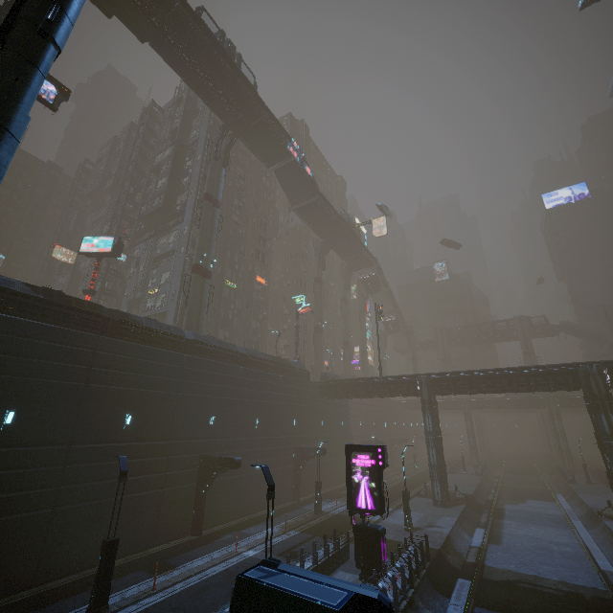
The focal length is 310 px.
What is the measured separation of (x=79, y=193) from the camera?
208 ft

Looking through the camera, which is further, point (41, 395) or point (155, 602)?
point (41, 395)

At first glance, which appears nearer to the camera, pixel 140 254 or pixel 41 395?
pixel 41 395

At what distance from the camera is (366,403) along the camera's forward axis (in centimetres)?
5056

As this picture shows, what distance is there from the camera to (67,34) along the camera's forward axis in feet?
22.6

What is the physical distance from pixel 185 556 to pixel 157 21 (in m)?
41.3

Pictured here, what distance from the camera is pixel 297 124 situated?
245ft

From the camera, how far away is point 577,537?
956 inches

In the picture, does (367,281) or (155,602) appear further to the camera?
(367,281)

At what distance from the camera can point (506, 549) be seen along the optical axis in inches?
862

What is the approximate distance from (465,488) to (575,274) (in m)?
70.2

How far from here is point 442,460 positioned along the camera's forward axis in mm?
31656

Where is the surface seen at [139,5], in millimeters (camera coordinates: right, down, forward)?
(-14323, -25814, 26266)

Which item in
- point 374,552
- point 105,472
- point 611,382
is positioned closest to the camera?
point 374,552

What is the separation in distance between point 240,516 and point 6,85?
28.8 m

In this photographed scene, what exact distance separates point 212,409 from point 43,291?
13.6 metres

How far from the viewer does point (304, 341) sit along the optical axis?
2219 inches

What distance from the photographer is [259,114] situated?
3622cm

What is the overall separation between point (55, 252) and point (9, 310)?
5450 cm

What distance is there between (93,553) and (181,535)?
560 cm

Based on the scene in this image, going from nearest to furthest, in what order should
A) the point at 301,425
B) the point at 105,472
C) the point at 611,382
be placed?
1. the point at 105,472
2. the point at 611,382
3. the point at 301,425

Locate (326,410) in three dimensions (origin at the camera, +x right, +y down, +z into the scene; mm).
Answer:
(2504, 13255, 39094)

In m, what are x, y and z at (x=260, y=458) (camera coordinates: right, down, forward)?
(-4.19, 13.69, 27.64)
